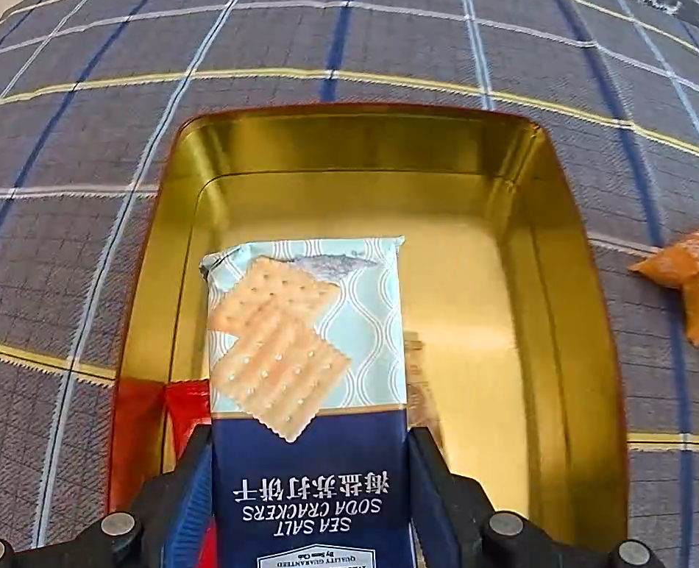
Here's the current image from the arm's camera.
What's the camera depth reading for pixel column 308, row 319?
About 11.7 cm
What's the camera depth reading for the gold tin at pixel column 575, row 293?
About 17.7 cm
What's the camera depth reading for pixel column 669, row 293?
About 21.3 cm
What's the camera depth reading for the soda cracker pack at pixel column 310, row 411?
About 10.8 cm
What's the camera depth reading for pixel column 493, row 547?
About 6.9 cm
